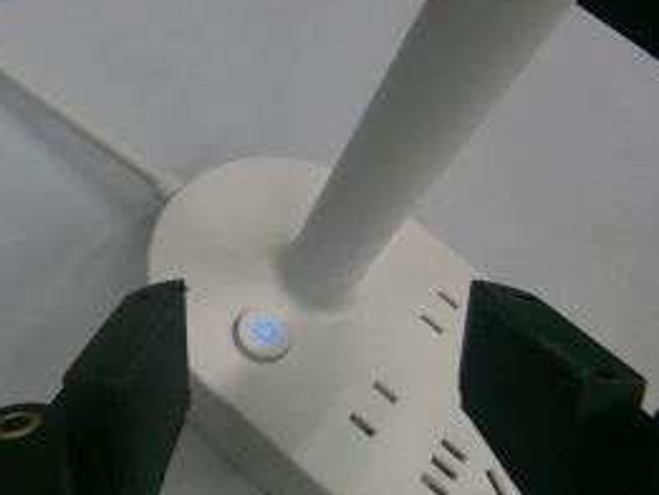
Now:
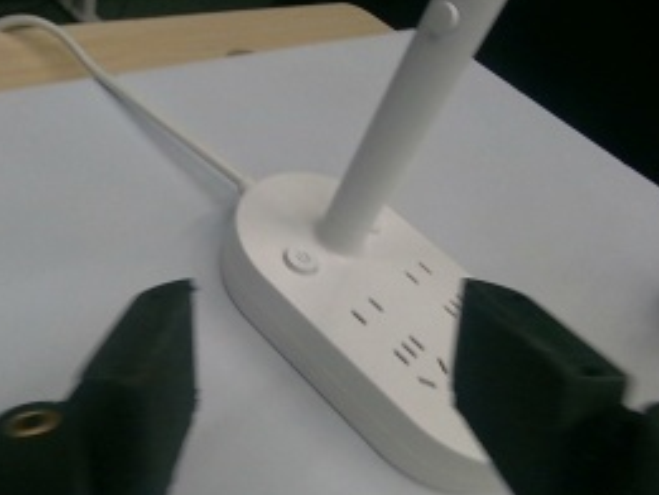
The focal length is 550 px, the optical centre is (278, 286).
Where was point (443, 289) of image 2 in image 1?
hidden
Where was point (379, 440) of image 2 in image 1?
out of view
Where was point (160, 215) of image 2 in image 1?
[35, 255]
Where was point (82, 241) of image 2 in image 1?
out of view
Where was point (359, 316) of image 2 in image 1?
[362, 423]
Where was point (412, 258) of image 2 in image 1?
[428, 286]
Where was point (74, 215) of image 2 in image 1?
out of view
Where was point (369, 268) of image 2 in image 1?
[369, 323]
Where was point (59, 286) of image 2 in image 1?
out of view
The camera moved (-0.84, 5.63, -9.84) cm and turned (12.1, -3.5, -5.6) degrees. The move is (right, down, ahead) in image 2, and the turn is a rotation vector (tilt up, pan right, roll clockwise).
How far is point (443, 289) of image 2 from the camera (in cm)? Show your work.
Same point in image 1: hidden, so can't triangulate
Estimated depth ≈ 26.3 cm
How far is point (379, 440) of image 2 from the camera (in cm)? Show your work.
Same point in image 1: out of view, so can't triangulate
Estimated depth ≈ 22.2 cm
